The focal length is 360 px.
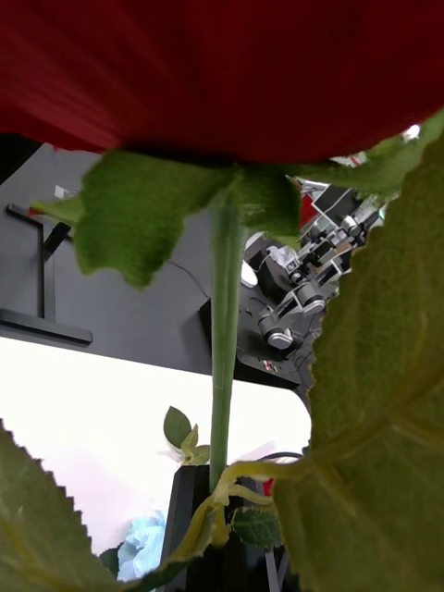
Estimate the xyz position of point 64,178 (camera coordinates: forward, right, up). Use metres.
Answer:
(2.453, -1.059, 0.799)

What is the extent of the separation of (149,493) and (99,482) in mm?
75

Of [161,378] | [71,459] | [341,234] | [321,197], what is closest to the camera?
[71,459]

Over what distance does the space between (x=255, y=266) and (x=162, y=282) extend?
1.769m

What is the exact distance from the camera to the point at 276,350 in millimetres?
2606

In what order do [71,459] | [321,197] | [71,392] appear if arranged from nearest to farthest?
[71,459] → [71,392] → [321,197]

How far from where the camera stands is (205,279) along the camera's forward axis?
10.076 ft

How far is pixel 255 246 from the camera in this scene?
4.503 meters

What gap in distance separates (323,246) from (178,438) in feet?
6.948

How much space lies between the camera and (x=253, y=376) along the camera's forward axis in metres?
2.238

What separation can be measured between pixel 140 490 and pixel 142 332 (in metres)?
1.555

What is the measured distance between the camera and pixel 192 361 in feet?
7.053

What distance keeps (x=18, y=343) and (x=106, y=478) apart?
0.707 feet

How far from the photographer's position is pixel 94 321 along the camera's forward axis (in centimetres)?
177.2

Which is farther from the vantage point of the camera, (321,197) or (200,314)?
(321,197)

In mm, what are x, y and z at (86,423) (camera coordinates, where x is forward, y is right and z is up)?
(486, -180, -171)

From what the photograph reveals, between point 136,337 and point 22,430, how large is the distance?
152.6 centimetres

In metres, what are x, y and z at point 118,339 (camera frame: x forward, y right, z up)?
(1.816, -0.506, -0.219)

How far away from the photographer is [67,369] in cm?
52.2

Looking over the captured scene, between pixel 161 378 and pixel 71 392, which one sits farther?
pixel 161 378

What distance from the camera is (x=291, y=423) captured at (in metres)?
0.884

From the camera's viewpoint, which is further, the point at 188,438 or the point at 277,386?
the point at 277,386

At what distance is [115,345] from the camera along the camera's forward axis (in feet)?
5.806
